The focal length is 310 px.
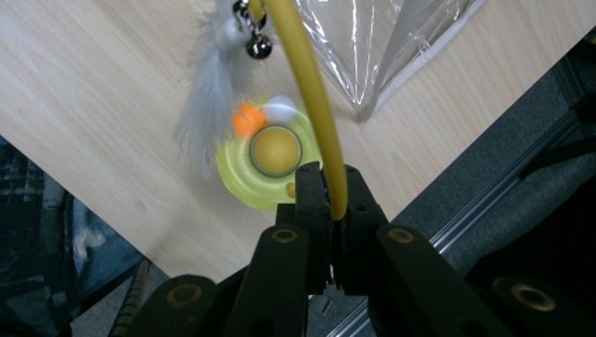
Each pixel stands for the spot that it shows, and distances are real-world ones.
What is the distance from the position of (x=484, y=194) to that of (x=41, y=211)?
1.288m

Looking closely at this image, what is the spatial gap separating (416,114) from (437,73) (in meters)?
0.050

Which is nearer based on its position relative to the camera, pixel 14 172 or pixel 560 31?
pixel 14 172

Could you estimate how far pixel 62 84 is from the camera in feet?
0.831

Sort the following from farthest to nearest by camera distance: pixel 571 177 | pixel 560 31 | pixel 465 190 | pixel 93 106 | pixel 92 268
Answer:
pixel 571 177 → pixel 465 190 → pixel 560 31 → pixel 92 268 → pixel 93 106

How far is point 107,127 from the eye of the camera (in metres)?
0.266

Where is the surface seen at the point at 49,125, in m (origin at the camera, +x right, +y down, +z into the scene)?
(-0.209, -0.036, 0.256)

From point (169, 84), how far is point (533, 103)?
1340 millimetres

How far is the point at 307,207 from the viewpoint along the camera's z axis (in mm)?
82

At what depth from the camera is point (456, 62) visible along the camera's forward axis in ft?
1.094

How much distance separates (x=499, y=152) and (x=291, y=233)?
1.313 meters

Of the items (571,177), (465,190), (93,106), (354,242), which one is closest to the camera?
(354,242)

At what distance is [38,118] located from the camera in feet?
0.832

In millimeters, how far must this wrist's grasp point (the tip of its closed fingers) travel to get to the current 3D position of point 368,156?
225

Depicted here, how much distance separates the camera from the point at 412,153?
0.338 metres

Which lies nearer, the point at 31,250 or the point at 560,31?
the point at 31,250

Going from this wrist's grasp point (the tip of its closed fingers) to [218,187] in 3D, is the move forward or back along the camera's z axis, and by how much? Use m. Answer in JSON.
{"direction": "forward", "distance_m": 0.184}

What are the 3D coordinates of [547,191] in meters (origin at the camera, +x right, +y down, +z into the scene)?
(1.004, 0.095, 1.217)

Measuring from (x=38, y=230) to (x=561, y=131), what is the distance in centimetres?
157.0

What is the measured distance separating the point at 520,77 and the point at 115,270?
1.664 ft

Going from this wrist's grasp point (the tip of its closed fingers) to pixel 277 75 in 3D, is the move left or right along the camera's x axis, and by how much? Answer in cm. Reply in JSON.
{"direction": "left", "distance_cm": 2.8}

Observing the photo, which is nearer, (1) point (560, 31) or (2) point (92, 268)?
(2) point (92, 268)

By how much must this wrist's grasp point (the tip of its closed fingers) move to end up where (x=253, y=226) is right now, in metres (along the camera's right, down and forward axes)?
(-0.053, 0.053, 0.197)

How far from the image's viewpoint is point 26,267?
10.38 inches

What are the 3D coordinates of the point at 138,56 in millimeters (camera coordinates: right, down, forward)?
(-138, -96, 263)

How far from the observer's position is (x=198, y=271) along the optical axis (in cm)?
30.3

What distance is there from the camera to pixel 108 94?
26.2 cm
